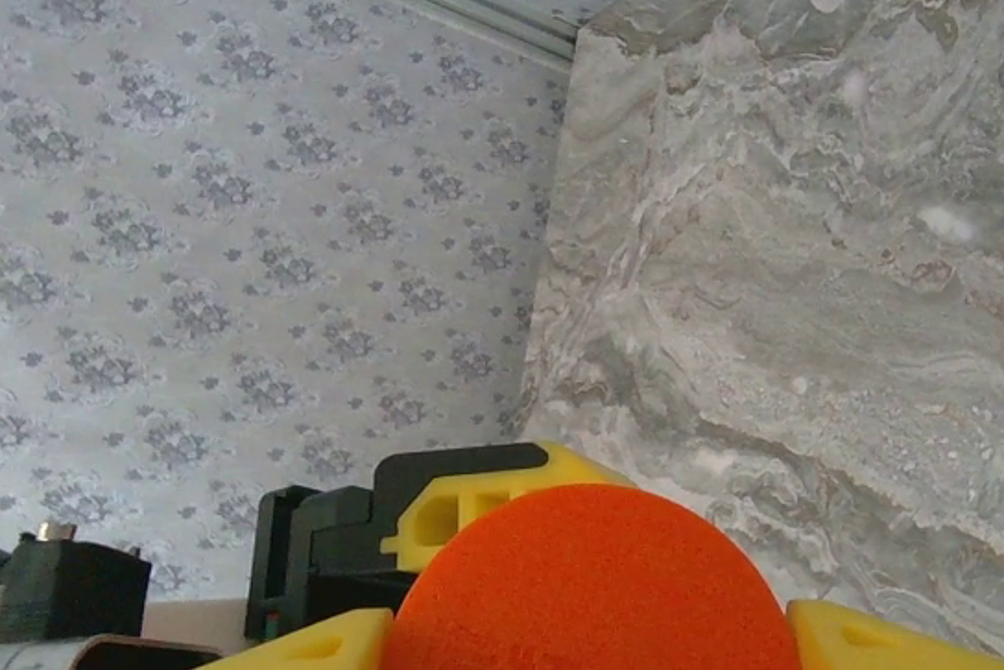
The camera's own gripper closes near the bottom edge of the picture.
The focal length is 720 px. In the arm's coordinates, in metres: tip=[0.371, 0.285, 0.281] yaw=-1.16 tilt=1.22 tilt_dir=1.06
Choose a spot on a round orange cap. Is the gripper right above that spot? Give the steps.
Round orange cap: pixel (589, 630)
Spot straight below the gripper: (590, 644)
Error right in the image ≈ 0.012 m
Error up in the image ≈ 0.001 m
Image right, in the arm's axes = (cos(yaw), sin(yaw)) = (cos(-1.16), sin(-1.16)) = (0.399, -0.917)
Image up, in the arm's axes = (-sin(yaw), cos(yaw)) = (0.917, 0.399)
Move = error right × image right + error up × image up = 0.012 × (0.399, -0.917) + 0.001 × (0.917, 0.399) = (0.006, -0.011) m
Goal = tip + move = (0.371, 0.285) + (0.006, -0.011) = (0.377, 0.274) m
Distance to move = √(0.006² + (-0.011)²) = 0.013 m
Lined up (within 0.02 m)? 0.013 < 0.02, so yes
